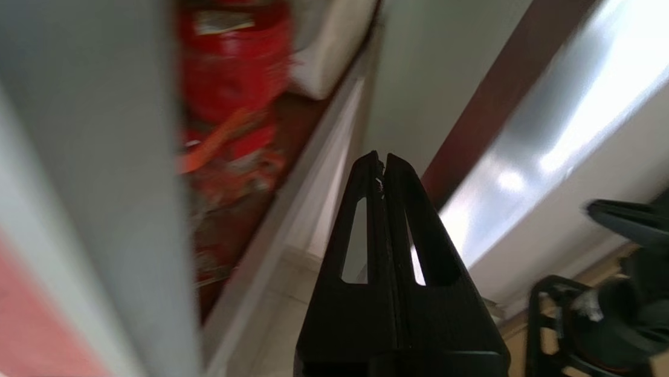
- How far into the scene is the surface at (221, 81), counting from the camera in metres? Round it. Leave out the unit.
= 0.32
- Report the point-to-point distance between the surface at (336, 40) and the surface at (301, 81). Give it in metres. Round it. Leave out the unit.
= 0.07
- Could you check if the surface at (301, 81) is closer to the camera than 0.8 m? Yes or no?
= yes
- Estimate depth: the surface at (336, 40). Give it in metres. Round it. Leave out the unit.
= 0.51
